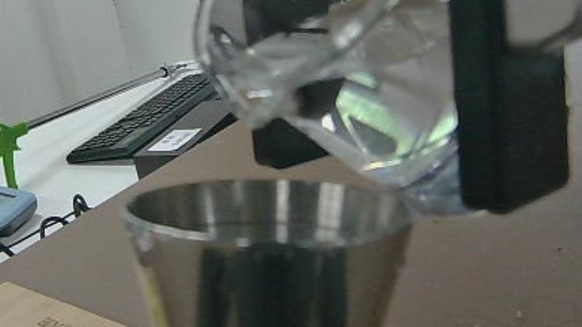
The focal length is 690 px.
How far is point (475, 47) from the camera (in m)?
0.113
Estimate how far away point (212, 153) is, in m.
0.823
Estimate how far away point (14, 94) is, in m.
2.823
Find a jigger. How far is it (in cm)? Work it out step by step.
Position in the image: (267, 276)
Endpoints: (148, 306), (385, 306)
Size in pixels = 385 − 148 = 237 px
Actual size ≈ 4.1 cm
Depth = focal length × actual size / size in pixels = 690 × 4.1 / 237 = 11.9 cm
